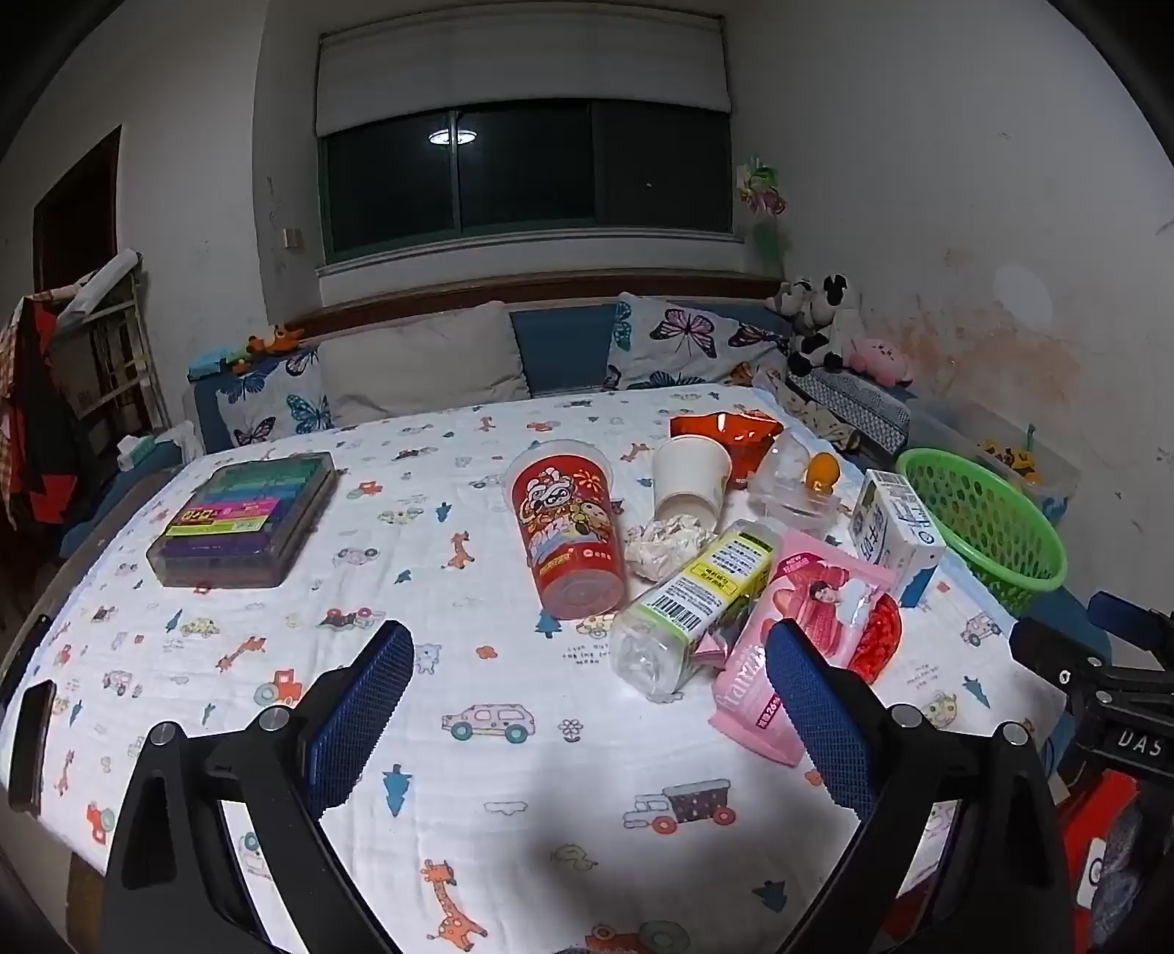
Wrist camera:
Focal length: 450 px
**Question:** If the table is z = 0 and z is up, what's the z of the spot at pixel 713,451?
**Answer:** Around 0.058 m.

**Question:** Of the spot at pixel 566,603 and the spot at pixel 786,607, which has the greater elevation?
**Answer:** The spot at pixel 786,607.

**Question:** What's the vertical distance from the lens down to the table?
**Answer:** Around 0.234 m.

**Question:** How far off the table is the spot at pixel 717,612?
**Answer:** Around 0.051 m.

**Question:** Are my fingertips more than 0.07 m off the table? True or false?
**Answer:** True.

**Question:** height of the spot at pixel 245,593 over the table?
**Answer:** Around 0.000 m.

